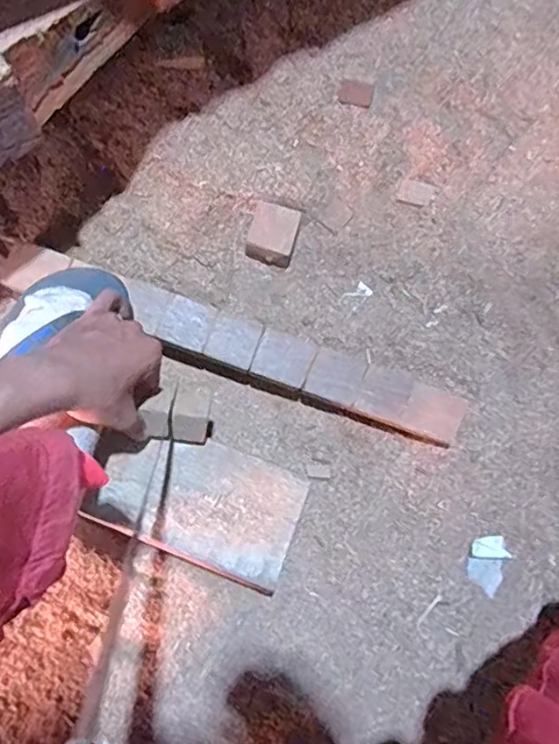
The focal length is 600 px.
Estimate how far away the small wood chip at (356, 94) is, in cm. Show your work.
Opposite edges: (338, 90), (373, 97)
Real size ≈ 4.3 cm
Size in pixels = √((373 - 338)² + (97 - 90)²) = 36 px
Distance from the camera = focal length × real size / size in pixels = 600 × 4.3 / 36 = 71.7 cm
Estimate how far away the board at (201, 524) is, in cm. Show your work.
Opposite edges: (108, 464), (291, 539)
Real size ≈ 19.4 cm
Size in pixels = √((291 - 108)² + (539 - 464)²) = 198 px
Distance from the camera = focal length × real size / size in pixels = 600 × 19.4 / 198 = 58.8 cm
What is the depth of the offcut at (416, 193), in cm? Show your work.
Opposite edges: (398, 188), (434, 198)
Real size ≈ 4.4 cm
Size in pixels = √((434 - 398)² + (198 - 188)²) = 37 px
Distance from the camera = focal length × real size / size in pixels = 600 × 4.4 / 37 = 71.4 cm
